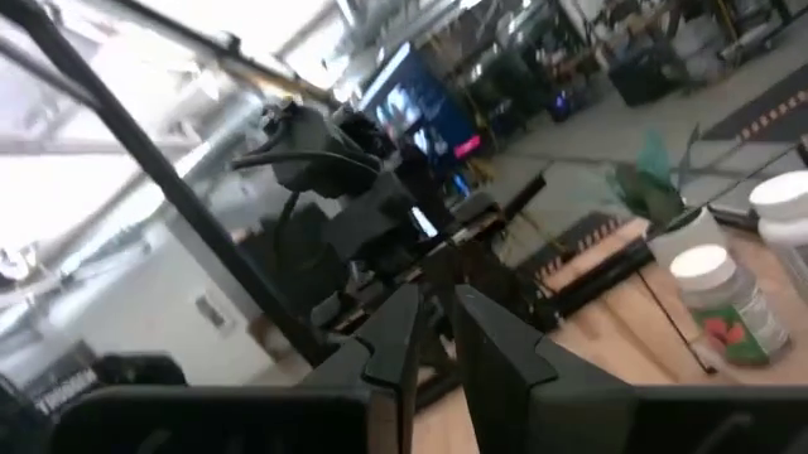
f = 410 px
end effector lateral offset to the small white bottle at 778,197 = right by 33cm
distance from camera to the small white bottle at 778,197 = 37cm
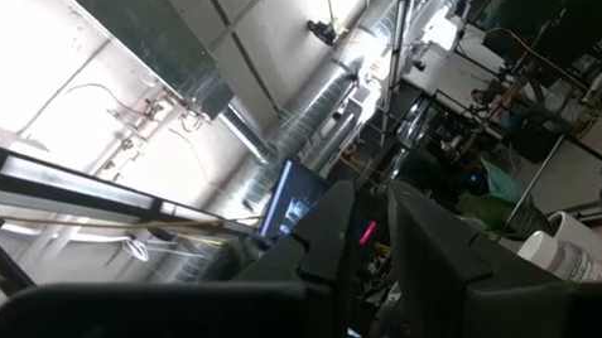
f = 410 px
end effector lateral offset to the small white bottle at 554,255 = right by 20cm
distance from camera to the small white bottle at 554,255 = 40cm
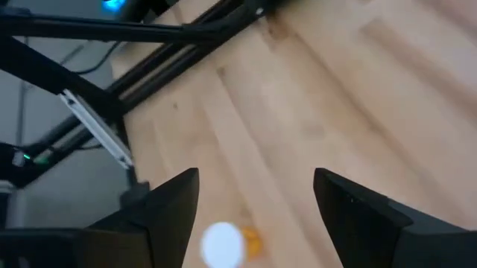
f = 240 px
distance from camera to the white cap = 24cm
